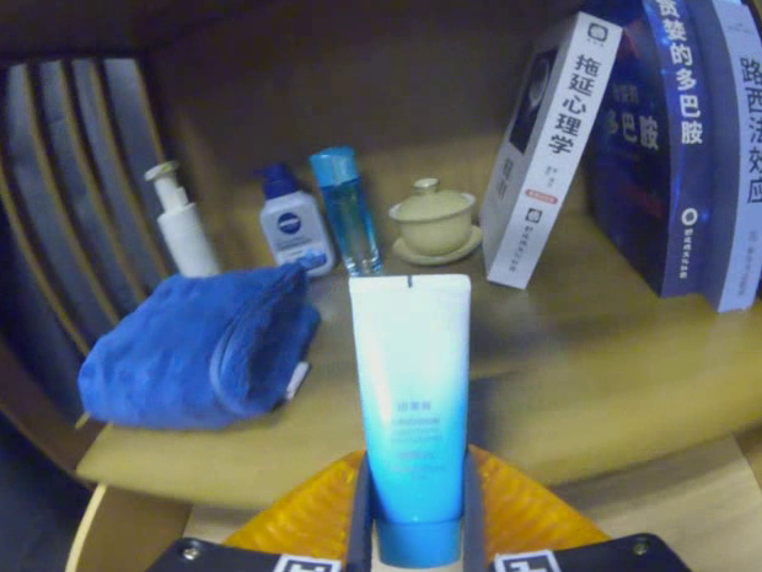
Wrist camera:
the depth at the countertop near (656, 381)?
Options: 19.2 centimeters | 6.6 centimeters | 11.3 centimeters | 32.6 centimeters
19.2 centimeters
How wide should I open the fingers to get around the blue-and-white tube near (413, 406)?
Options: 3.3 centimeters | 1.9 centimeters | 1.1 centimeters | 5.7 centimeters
3.3 centimeters
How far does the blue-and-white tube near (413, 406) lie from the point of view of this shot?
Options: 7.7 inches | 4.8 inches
4.8 inches
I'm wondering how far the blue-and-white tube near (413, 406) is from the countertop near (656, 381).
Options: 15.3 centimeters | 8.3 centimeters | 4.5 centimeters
15.3 centimeters
